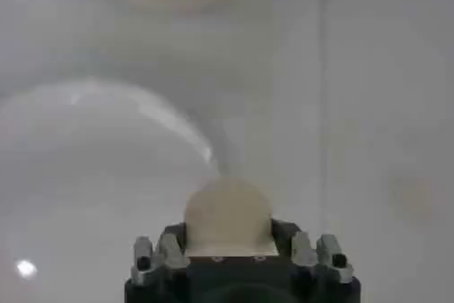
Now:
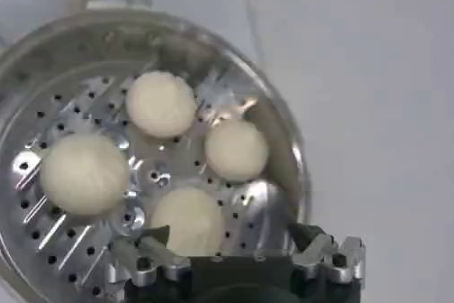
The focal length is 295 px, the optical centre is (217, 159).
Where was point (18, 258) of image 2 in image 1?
out of view
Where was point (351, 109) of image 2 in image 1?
out of view
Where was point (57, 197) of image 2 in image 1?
out of view
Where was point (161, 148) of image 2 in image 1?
out of view
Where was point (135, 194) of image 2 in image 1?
out of view
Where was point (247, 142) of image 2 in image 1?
out of view
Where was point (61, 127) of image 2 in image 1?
out of view
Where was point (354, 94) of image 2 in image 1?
out of view
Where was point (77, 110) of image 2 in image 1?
out of view
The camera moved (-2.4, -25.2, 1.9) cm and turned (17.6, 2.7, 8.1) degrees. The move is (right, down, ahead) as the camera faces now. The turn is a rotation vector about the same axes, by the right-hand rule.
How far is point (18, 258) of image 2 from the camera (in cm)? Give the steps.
In image 1: out of view, so can't triangulate
Depth ≈ 23.3 cm
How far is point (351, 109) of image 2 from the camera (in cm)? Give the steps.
In image 1: out of view, so can't triangulate
Depth ≈ 45.9 cm
